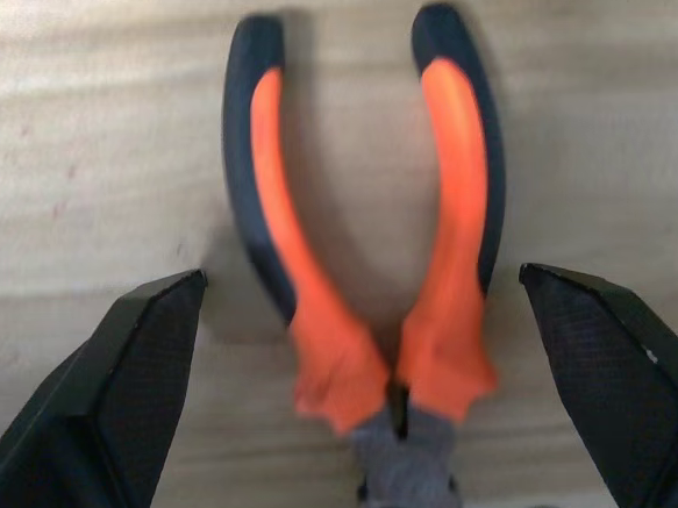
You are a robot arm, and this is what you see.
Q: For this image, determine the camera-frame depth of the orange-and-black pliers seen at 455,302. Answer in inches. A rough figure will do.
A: 4 inches
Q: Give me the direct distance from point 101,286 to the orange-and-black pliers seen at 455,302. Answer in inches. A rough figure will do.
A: 3 inches
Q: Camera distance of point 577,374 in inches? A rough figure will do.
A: 3 inches
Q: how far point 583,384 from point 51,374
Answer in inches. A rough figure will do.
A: 3 inches
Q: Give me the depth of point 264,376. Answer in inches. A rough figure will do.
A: 4 inches
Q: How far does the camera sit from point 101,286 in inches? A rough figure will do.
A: 4 inches
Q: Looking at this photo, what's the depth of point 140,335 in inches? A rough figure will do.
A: 3 inches
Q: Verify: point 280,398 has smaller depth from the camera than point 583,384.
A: nope
